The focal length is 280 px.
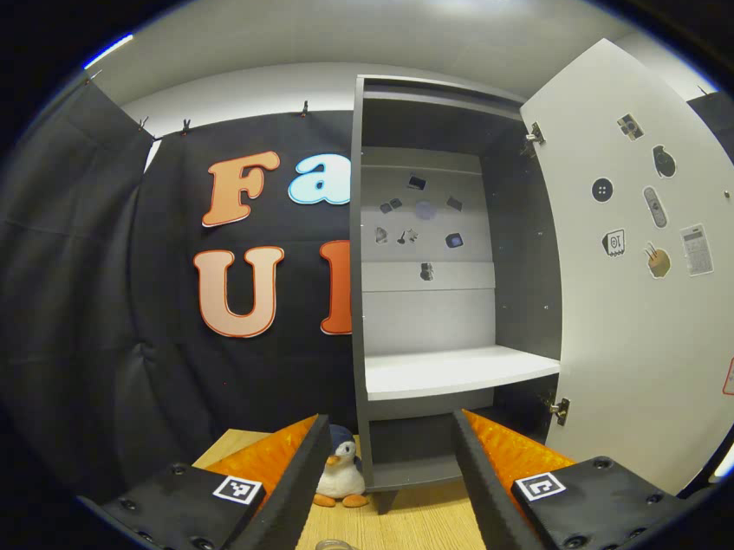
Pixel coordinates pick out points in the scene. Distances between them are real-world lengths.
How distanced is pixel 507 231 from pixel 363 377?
512mm

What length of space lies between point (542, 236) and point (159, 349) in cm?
117.3

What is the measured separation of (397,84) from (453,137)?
0.247 m

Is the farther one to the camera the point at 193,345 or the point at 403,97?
the point at 193,345

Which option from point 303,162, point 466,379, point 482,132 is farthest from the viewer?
point 303,162

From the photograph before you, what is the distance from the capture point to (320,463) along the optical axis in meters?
0.106

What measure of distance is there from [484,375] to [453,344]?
28.0cm

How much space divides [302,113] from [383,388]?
116.6 cm

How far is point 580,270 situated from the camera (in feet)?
1.132

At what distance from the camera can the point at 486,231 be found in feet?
2.273

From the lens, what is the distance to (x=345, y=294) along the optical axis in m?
0.819

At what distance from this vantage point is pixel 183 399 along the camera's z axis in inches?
29.26

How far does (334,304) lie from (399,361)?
33.9 centimetres

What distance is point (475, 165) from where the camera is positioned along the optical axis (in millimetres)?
721

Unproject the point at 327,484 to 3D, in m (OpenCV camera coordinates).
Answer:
(-0.088, 0.454, 0.385)

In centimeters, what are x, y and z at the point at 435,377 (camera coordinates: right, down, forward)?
(10.6, 18.1, 39.7)

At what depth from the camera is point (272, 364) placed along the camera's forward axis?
78.6 centimetres

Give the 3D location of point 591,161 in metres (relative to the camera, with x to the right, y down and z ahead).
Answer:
(0.336, -0.209, 0.287)

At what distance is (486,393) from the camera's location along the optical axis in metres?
0.595

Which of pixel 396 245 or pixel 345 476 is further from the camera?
pixel 396 245

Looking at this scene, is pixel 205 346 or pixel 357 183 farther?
pixel 205 346

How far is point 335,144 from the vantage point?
94.6cm

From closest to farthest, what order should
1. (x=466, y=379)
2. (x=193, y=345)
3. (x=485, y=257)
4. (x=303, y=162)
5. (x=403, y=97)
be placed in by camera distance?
(x=466, y=379), (x=403, y=97), (x=485, y=257), (x=193, y=345), (x=303, y=162)
